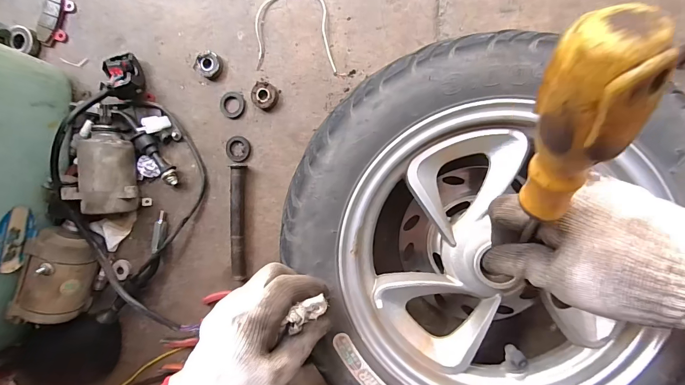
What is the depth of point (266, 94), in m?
0.413
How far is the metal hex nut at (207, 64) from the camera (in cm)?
42.6
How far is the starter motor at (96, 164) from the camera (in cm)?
42.6
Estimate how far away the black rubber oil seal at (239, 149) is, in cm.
42.9
